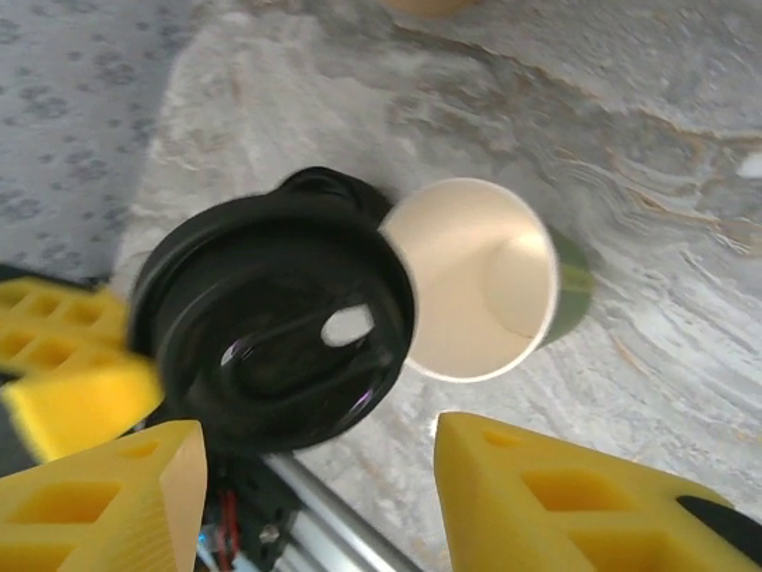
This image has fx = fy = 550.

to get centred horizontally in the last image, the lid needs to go right.
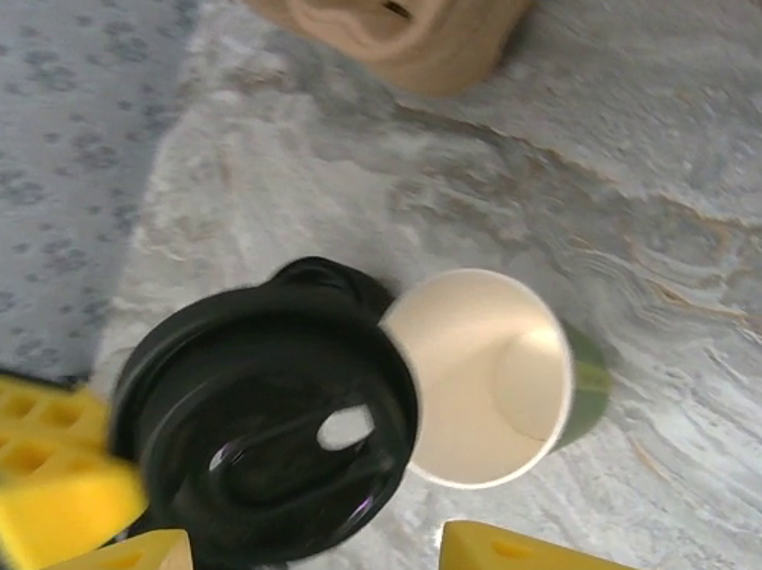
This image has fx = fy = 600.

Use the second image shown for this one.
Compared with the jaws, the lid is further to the left in the image.
